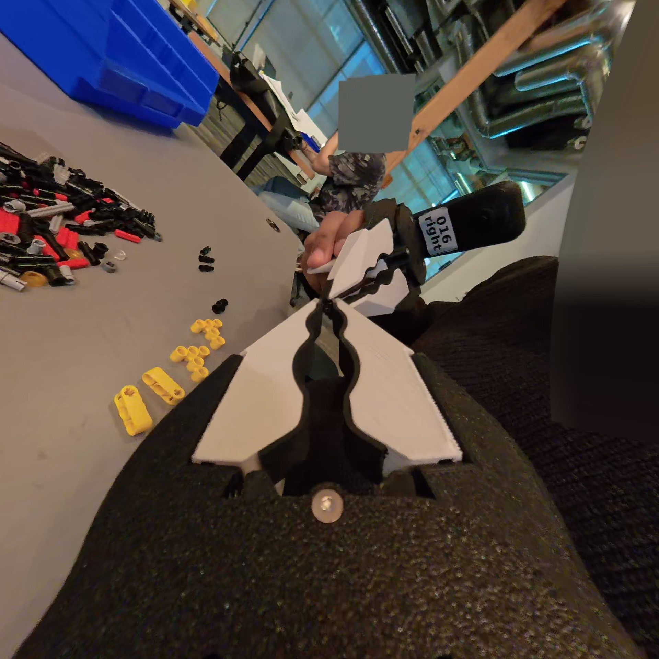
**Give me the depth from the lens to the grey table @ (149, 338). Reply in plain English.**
Depth: 0.170 meters.

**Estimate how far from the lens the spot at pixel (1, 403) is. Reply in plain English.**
I'd say 0.105 meters.

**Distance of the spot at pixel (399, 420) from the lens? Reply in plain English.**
Somewhere near 0.073 meters.

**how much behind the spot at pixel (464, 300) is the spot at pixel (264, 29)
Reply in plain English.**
by 4.567 meters

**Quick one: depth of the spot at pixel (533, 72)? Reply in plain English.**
Around 2.138 meters.

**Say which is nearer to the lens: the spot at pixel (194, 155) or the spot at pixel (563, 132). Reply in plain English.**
The spot at pixel (194, 155) is closer.

